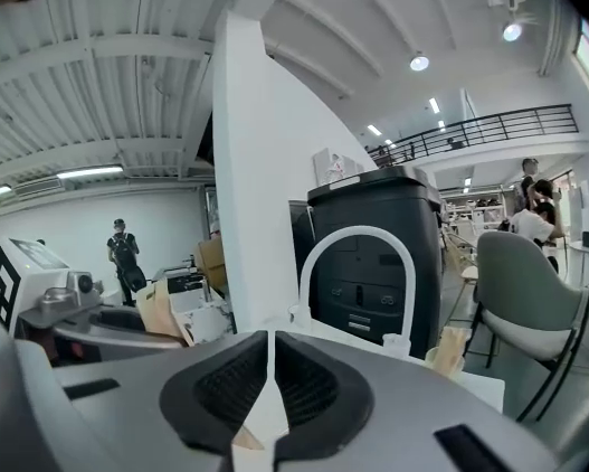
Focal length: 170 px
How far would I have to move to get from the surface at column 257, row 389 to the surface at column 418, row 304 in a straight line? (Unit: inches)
26.7 inches
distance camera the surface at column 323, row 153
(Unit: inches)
83.5 inches
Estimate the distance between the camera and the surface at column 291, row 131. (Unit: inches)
75.2 inches
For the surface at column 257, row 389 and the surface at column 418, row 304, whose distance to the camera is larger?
the surface at column 418, row 304
